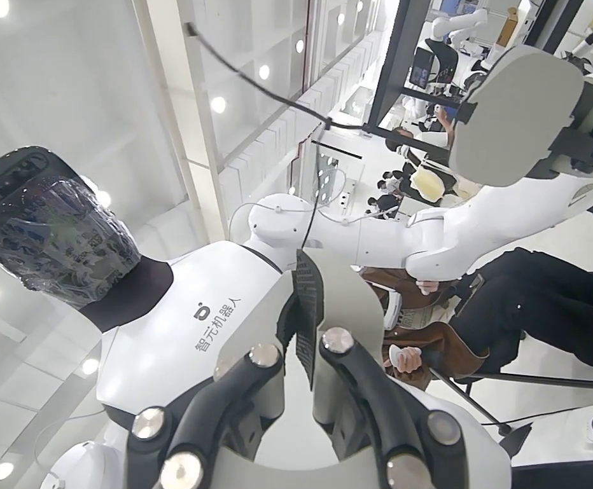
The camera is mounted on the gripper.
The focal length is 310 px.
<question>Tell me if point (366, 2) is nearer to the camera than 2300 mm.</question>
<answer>no</answer>
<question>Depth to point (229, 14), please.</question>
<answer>Somewhere near 312.2 cm.</answer>
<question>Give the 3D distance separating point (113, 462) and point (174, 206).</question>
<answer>The distance is about 343.4 cm.</answer>
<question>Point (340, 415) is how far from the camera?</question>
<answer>Estimated at 7.8 cm.</answer>
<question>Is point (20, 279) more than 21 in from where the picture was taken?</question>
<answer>no</answer>
